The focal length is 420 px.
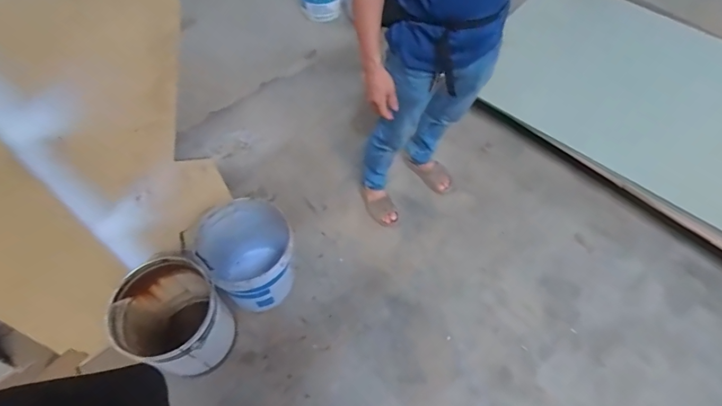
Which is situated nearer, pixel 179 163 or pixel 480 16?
pixel 480 16

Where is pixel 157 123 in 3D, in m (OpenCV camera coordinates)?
(-0.573, -0.224, 1.164)

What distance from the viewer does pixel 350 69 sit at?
210.9 cm

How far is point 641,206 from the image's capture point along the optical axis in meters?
1.810

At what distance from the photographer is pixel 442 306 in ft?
5.095

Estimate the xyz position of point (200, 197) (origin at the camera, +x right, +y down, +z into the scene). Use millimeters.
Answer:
(-508, -17, 1309)

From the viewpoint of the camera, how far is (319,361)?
1.429 meters

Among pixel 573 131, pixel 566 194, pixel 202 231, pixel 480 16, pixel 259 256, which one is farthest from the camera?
pixel 573 131

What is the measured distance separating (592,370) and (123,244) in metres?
1.541

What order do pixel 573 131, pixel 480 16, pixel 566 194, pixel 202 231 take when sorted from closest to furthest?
pixel 480 16
pixel 202 231
pixel 566 194
pixel 573 131

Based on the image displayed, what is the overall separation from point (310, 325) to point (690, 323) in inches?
52.86

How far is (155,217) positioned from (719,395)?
1872 millimetres

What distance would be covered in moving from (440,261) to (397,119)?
63.4 centimetres

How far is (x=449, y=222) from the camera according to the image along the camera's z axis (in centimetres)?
175.5

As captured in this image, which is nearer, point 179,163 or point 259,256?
point 179,163

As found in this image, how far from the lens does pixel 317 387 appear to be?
1.390 meters

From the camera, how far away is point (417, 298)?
1565 millimetres

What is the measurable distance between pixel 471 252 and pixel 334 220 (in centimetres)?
56.6

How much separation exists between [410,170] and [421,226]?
246mm

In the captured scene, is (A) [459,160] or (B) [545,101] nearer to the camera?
(A) [459,160]

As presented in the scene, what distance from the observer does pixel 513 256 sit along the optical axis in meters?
1.671

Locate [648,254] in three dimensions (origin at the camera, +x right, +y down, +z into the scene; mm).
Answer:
(1115, 201, 1617)

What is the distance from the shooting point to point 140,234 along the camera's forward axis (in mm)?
1300
